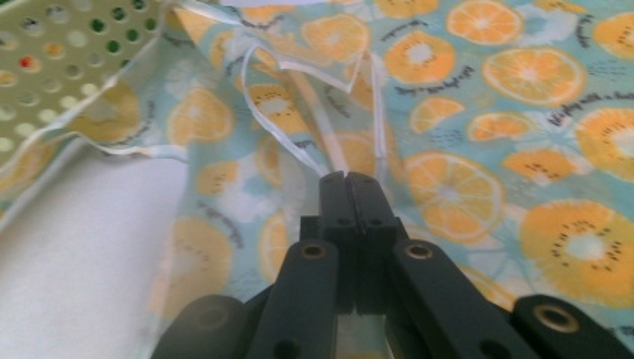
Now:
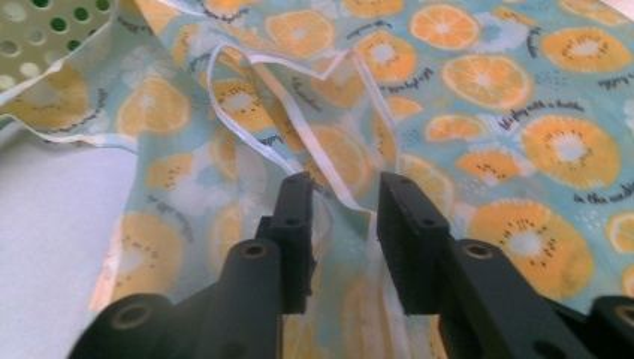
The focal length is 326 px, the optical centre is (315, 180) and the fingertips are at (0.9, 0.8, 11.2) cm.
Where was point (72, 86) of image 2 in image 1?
[124, 100]
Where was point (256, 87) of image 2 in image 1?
[291, 92]
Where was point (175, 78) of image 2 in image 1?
[217, 89]
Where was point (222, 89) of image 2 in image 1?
[257, 93]
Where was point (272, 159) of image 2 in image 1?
[306, 162]
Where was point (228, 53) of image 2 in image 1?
[261, 58]
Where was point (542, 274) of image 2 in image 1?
[606, 279]
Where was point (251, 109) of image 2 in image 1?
[287, 114]
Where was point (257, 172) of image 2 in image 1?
[296, 179]
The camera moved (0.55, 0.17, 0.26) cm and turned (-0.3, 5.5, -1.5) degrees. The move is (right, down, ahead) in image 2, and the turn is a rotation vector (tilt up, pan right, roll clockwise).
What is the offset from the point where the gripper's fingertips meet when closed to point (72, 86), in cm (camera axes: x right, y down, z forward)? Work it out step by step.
Same point in image 1: (124, 100)
Lens distortion: small, but the parallax is too slight for a reliable depth
Estimated depth ≈ 20.4 cm
Right of the camera ≈ -15.4 cm
Down from the camera ≈ -6.0 cm
Offset = (right, down, depth) − fingertips = (-15.4, -6.0, 20.4) − (0.9, 0.8, 11.2) = (-16.3, -6.8, 9.2) cm
Between the fingers? no
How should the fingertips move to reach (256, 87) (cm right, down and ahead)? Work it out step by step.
Same point in image 1: (291, 92)
Lens distortion: small
Without the rotation = (291, 92) rotated by (0.3, -5.5, 1.5) degrees = (262, 88)
Shift in x = 262 − 256 = 6 px, too small to triangulate
Estimated depth ≈ 17.5 cm
Right of the camera = (x − centre x) × depth / focal length = (256 − 315) × 17.5 / 326 = -3.2 cm
Down from the camera = (y − centre y) × depth / focal length = (87 − 180) × 17.5 / 326 = -5.0 cm
Offset = (right, down, depth) − fingertips = (-3.2, -5.0, 17.5) − (0.9, 0.8, 11.2) = (-4.1, -5.8, 6.3) cm
Between the fingers? no
